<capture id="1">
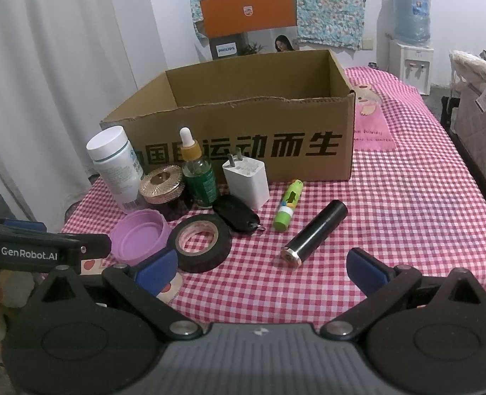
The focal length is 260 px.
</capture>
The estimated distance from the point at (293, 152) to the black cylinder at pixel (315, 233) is 100mm.
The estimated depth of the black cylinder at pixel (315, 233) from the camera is 239mm.
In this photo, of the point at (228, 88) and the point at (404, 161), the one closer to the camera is the point at (404, 161).
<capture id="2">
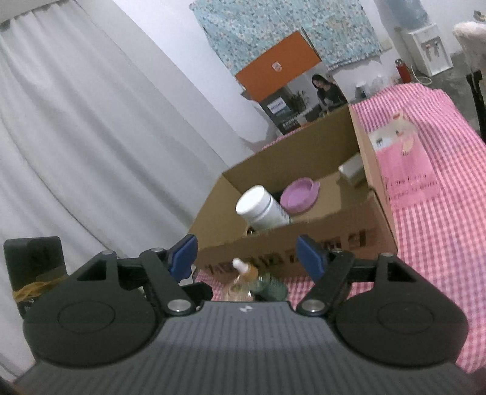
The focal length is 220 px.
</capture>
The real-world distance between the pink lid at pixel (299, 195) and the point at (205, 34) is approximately 1918mm.
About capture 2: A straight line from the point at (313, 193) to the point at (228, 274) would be 212mm long.
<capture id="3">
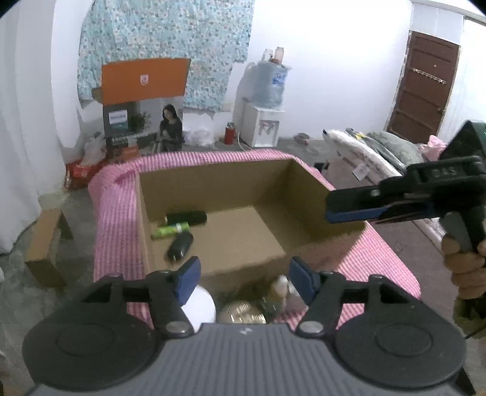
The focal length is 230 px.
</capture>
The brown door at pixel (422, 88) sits 1994mm from the camera.
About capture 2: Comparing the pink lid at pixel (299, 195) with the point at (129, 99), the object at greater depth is the point at (129, 99).
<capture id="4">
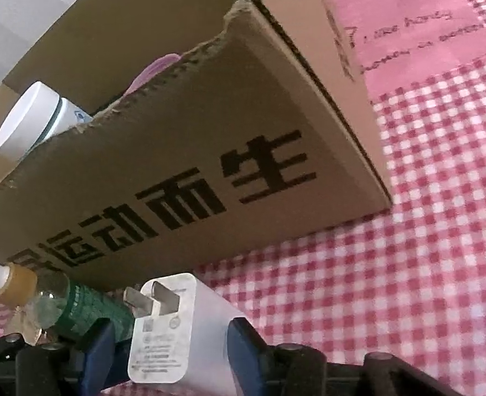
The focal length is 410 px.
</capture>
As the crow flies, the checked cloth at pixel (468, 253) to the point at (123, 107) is 137mm.
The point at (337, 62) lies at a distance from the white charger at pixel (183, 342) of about 126mm.
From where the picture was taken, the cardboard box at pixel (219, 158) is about 146mm away.
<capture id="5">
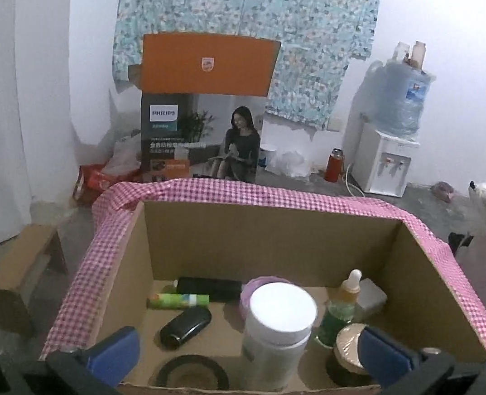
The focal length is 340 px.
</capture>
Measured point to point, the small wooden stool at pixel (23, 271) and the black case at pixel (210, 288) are 690mm apart.
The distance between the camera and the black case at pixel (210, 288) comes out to 383mm.
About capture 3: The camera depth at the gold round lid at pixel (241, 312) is 259mm.
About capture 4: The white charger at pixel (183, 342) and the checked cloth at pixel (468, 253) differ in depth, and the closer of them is the white charger.
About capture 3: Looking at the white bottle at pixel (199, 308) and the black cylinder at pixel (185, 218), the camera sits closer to the white bottle.
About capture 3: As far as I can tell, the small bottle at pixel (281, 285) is 244mm from the camera.
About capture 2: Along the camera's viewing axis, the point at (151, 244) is 1187mm out.
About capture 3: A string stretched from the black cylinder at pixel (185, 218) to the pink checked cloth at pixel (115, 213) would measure 152mm.
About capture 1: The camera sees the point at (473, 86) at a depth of 468mm.
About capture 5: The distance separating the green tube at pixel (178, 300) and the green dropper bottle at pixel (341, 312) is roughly 181mm.
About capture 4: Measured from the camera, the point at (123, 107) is 124mm away.
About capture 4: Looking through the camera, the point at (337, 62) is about 166mm away.
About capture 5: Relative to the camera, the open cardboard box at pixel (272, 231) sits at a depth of 387mm.
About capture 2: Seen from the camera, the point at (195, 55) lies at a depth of 1576mm.
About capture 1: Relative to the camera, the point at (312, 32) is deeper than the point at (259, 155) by 1274mm.
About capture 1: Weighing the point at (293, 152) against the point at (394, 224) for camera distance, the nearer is the point at (394, 224).
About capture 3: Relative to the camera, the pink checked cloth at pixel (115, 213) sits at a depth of 406mm.
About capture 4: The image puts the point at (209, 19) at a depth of 326mm.
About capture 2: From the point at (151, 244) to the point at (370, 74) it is 2022mm.
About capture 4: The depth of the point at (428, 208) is 165mm.
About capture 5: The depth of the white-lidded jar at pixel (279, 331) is 229mm.
